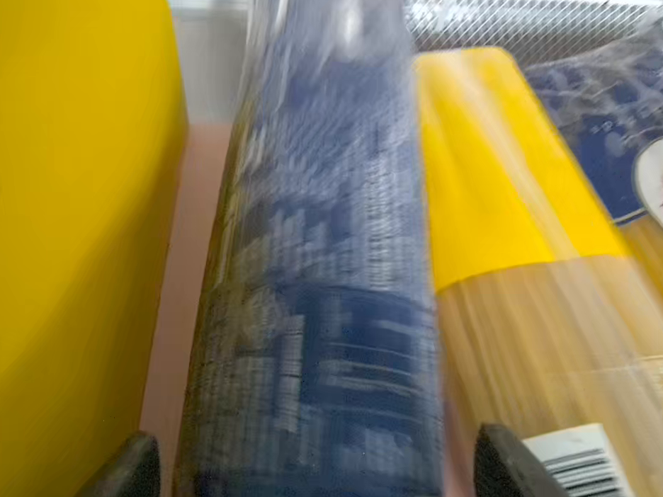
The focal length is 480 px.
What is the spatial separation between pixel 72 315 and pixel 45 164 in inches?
1.24

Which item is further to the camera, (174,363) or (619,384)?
(174,363)

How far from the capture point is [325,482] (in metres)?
0.088

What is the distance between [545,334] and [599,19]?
0.266m

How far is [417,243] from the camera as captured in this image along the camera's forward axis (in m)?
0.118

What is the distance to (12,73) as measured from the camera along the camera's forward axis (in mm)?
71

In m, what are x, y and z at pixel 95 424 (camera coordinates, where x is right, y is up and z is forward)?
(-0.056, -0.038, 0.116)

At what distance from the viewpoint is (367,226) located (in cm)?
11.3

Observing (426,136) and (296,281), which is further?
(426,136)

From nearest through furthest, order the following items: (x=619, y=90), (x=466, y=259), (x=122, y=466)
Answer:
(x=122, y=466), (x=466, y=259), (x=619, y=90)

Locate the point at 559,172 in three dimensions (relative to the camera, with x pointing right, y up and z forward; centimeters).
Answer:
(8.8, 2.9, 18.5)

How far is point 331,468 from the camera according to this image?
0.089 metres

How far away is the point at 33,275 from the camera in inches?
3.24

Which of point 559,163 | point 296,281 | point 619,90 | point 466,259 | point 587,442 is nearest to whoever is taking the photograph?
point 296,281

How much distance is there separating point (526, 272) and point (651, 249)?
0.184ft

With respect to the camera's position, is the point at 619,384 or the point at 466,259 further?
the point at 466,259

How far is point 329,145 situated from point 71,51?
0.204ft

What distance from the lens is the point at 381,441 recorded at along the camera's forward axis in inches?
3.63

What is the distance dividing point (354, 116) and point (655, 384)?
108 millimetres

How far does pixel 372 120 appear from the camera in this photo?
0.131 meters

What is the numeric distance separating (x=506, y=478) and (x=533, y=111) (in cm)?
16.2

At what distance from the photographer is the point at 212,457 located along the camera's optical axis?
0.093 m

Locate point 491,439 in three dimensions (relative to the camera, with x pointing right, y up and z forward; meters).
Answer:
(0.029, -0.032, 0.093)
